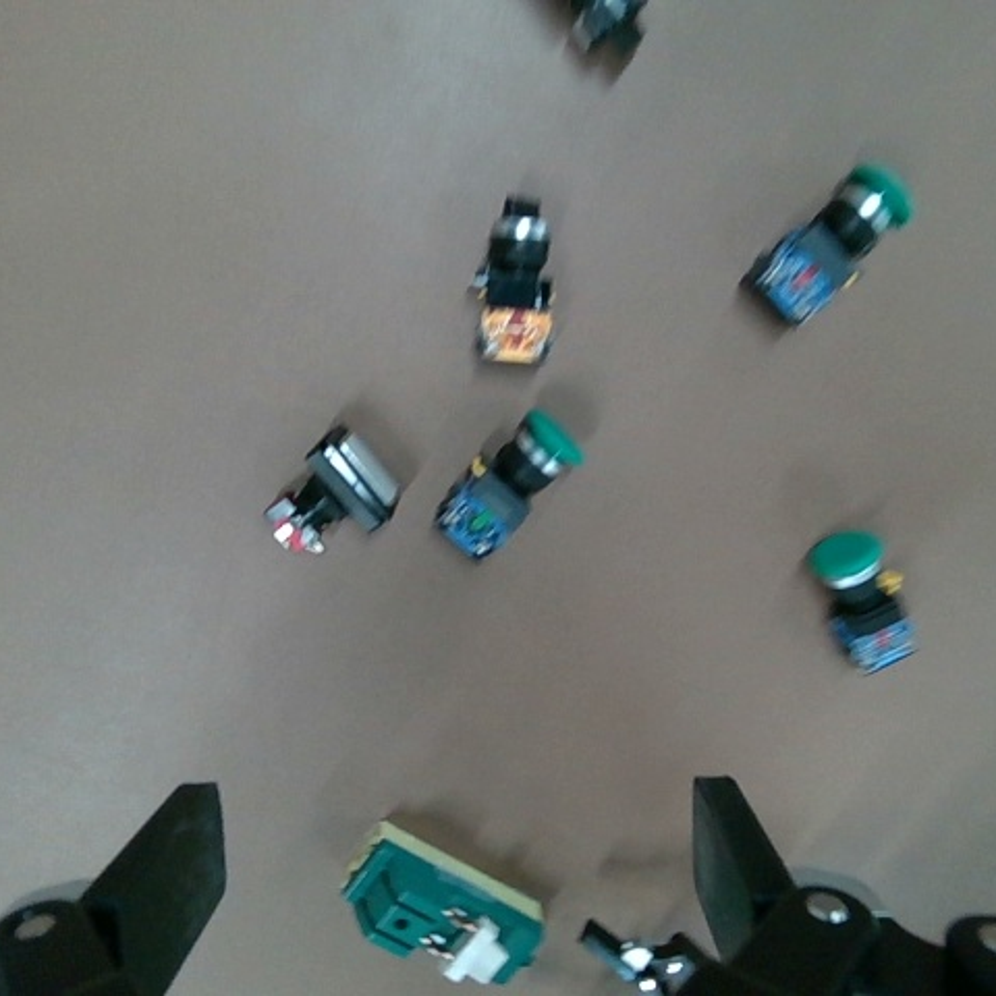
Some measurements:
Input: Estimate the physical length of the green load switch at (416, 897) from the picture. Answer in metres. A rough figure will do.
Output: 0.12m
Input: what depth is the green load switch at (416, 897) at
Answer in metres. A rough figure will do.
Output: 0.45m
